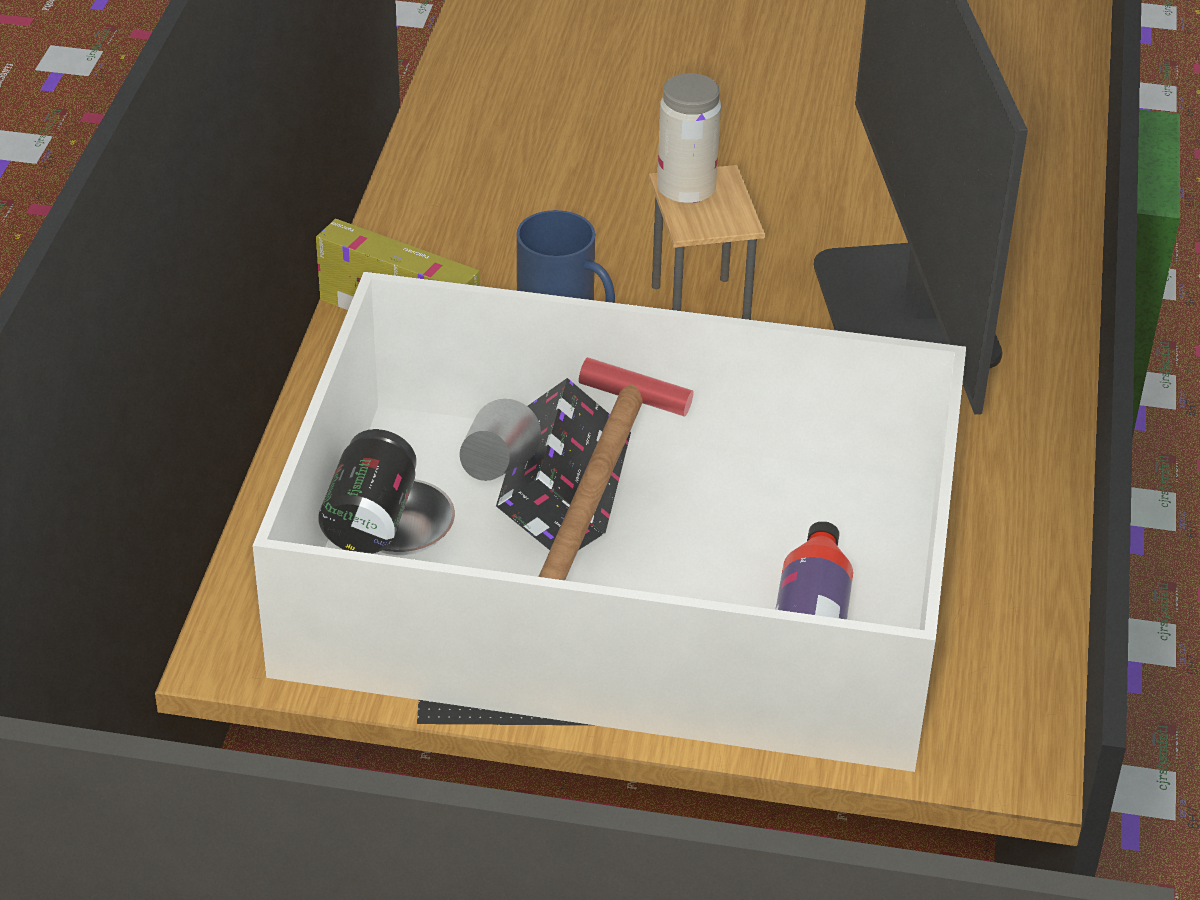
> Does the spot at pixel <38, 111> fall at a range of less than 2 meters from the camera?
No.
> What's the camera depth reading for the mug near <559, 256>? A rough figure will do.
2.6 meters.
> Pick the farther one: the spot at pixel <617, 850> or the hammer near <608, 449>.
The hammer near <608, 449>.
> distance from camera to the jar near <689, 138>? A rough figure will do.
2.5 meters.
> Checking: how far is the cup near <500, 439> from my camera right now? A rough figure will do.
2.3 meters.
